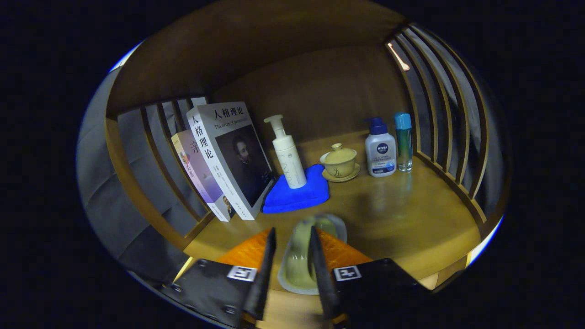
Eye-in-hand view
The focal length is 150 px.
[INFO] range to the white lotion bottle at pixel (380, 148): 24.8cm.
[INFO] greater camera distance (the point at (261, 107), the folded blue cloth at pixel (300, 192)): The point at (261, 107).
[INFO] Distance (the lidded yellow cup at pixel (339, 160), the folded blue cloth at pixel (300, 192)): 10.4cm.
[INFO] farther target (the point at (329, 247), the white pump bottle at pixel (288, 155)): The white pump bottle at pixel (288, 155).
